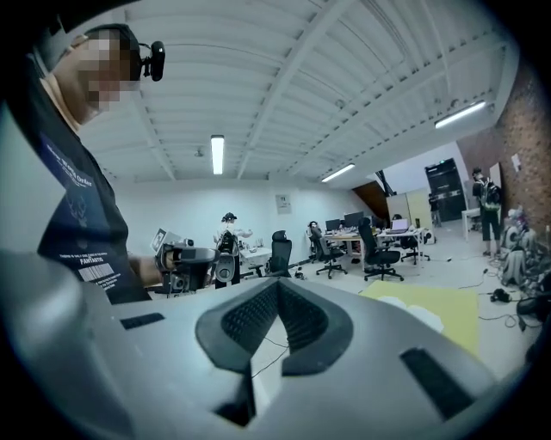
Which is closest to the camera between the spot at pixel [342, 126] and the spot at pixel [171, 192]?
the spot at pixel [342, 126]
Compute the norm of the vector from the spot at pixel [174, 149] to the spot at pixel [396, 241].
20.5 ft
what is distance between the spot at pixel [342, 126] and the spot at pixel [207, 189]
11.3 ft
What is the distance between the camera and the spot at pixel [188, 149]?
7.2 ft
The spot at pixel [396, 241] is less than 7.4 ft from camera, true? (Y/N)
N
